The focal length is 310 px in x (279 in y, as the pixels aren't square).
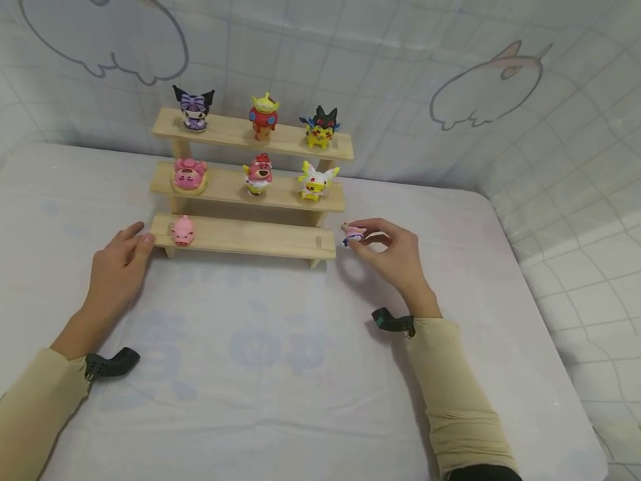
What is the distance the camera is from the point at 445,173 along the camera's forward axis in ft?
2.497

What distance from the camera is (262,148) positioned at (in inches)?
18.10

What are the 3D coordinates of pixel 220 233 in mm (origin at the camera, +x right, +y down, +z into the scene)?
(-160, -12, 486)

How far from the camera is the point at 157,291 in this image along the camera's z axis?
0.462 metres

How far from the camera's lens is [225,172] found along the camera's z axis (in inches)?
19.55

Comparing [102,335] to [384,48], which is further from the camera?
[384,48]

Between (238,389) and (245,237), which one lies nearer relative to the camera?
(238,389)

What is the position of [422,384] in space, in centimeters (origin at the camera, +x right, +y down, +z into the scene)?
(14.2, 22.4, 44.9)

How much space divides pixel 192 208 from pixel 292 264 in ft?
0.708

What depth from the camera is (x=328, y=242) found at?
21.02 inches

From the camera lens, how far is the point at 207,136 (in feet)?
1.438

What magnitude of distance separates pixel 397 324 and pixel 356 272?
13.2cm

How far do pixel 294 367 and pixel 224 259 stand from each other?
221mm

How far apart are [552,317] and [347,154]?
50.9 cm

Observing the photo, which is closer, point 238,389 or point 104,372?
point 104,372

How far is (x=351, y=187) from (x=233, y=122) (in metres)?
0.330

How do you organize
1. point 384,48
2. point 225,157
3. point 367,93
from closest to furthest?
point 384,48 → point 367,93 → point 225,157

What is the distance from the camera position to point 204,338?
0.444 m

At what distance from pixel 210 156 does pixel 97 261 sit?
1.030 ft

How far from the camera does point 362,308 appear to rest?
53.4 cm

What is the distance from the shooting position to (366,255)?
0.481 m

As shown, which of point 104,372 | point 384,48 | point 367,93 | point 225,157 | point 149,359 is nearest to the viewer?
point 104,372

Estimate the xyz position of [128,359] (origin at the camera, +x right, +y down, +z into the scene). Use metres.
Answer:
(-0.247, 0.169, 0.381)
